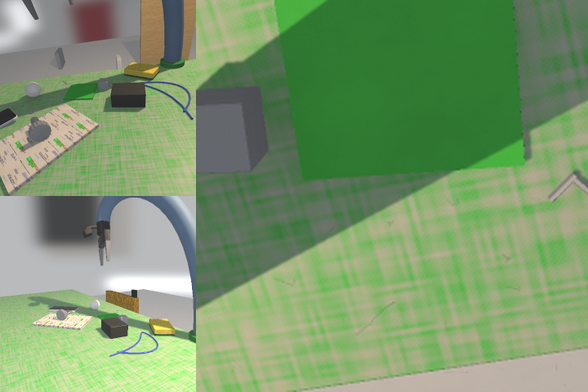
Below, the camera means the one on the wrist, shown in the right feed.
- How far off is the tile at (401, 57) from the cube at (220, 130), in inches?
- around 3.3 in
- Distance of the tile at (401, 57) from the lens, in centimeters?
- around 37.6 cm
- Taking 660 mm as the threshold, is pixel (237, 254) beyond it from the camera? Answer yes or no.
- no
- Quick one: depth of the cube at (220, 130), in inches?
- around 14.6 in
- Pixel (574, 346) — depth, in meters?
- around 0.421 m
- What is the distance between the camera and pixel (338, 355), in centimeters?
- around 44.0 cm
